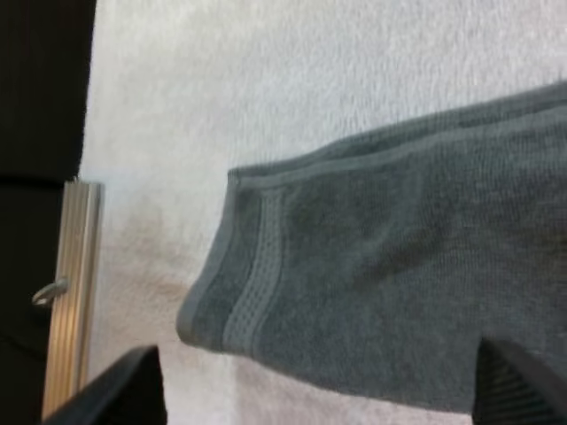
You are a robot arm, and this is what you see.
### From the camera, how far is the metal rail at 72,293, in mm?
591 mm.

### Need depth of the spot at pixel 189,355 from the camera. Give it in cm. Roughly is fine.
45 cm.

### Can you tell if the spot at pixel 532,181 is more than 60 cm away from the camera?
No.

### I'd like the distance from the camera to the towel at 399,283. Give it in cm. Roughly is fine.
30 cm.

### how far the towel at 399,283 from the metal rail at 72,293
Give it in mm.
420 mm.

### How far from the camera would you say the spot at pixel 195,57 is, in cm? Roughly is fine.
47 cm.

